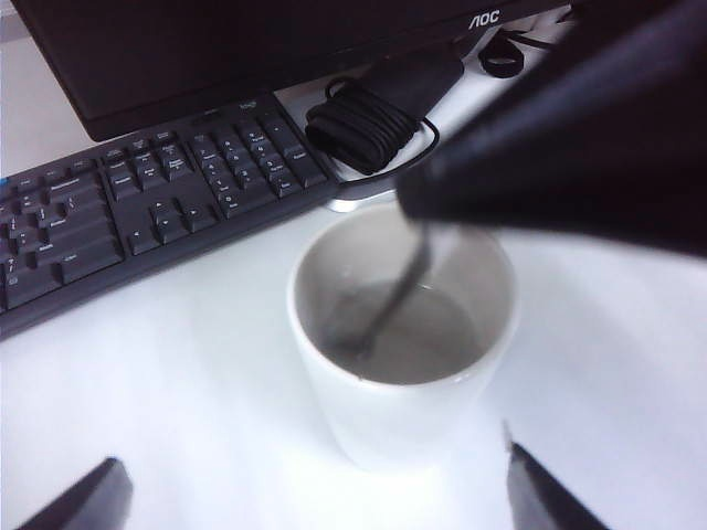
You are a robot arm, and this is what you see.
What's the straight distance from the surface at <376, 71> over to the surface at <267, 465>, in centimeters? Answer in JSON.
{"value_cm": 31.5}
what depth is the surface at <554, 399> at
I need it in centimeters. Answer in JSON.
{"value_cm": 28.2}
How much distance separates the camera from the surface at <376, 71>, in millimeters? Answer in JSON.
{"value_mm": 419}
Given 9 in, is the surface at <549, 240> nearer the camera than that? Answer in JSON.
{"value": false}
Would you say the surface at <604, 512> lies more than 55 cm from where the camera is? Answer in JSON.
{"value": false}
